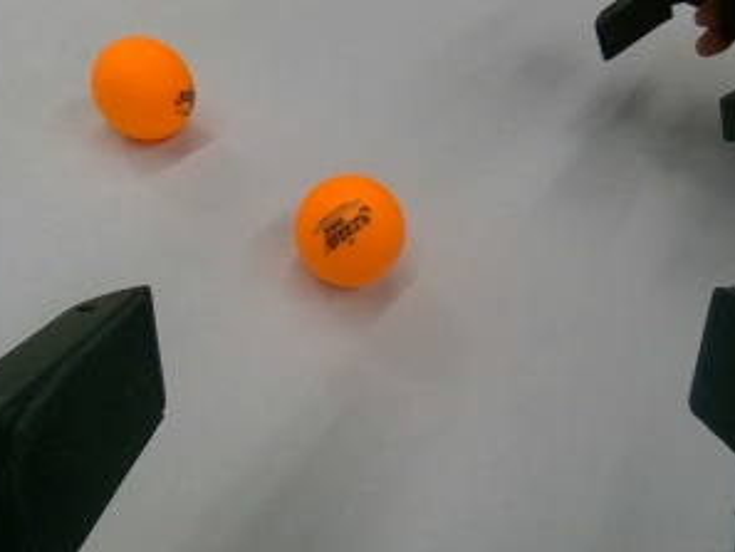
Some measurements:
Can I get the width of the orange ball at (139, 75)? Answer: 38 mm
